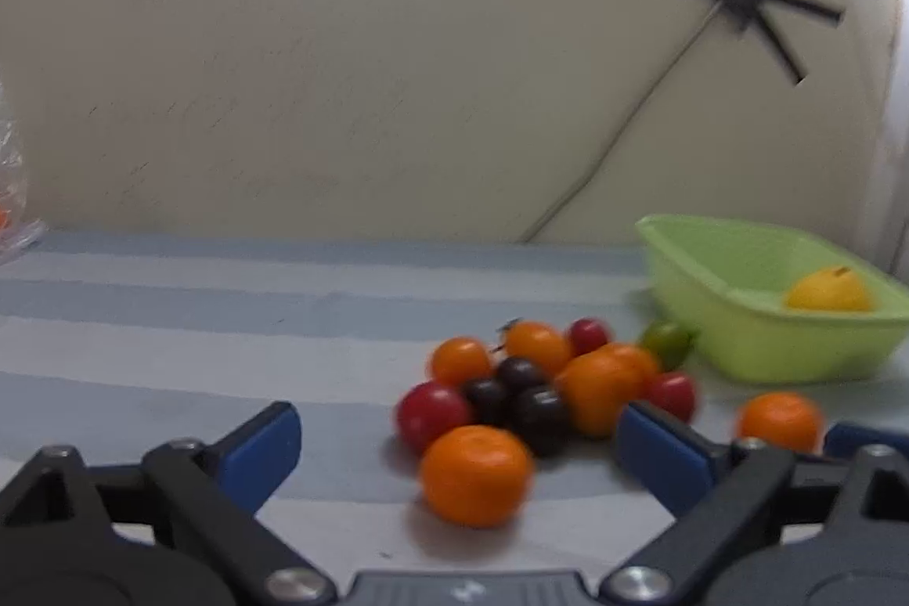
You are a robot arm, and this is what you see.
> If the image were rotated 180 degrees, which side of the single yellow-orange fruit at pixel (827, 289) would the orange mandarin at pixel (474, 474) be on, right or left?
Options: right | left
right
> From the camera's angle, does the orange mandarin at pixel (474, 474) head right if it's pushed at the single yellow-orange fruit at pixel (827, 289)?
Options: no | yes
yes
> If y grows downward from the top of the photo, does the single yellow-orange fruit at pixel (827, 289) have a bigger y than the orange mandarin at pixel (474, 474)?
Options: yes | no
no
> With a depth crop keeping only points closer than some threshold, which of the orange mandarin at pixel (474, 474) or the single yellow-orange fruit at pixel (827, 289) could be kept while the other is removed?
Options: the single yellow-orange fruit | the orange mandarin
the orange mandarin
